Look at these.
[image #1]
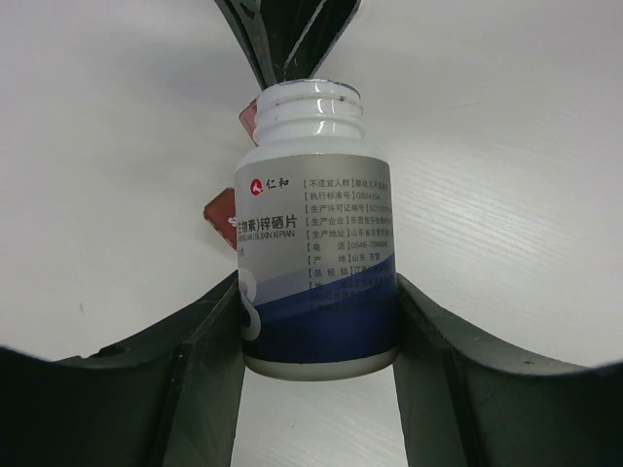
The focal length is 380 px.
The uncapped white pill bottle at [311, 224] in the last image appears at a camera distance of 0.101 m.
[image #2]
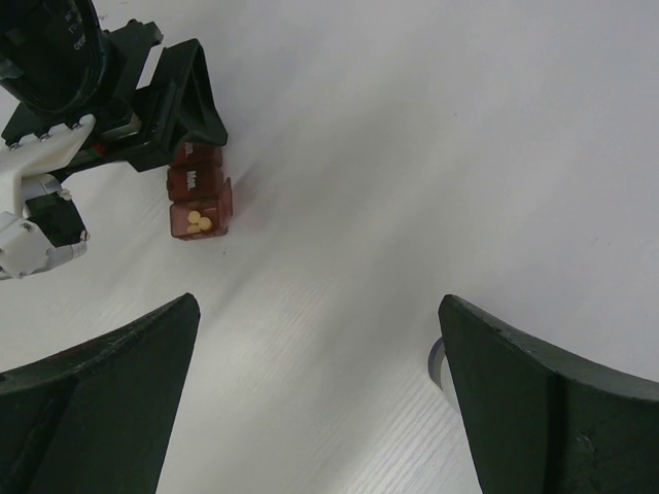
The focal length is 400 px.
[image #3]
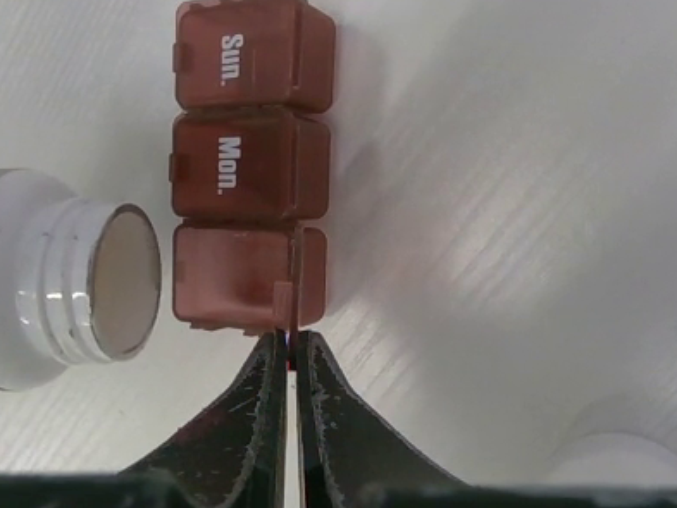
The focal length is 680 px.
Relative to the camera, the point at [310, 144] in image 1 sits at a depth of 0.104 m.
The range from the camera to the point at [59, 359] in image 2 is 0.087 m.
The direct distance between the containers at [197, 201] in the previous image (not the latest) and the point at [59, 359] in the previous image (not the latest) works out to 0.233 m.
